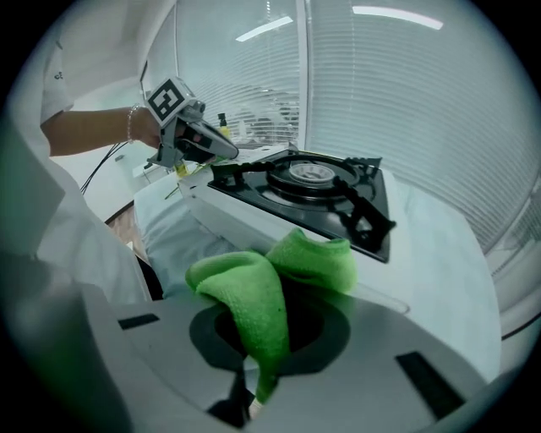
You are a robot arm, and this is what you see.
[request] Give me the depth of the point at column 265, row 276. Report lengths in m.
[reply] 0.078 m or so.
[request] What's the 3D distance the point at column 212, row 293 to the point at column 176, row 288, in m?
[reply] It's about 0.115 m.
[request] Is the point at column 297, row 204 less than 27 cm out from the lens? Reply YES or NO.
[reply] YES
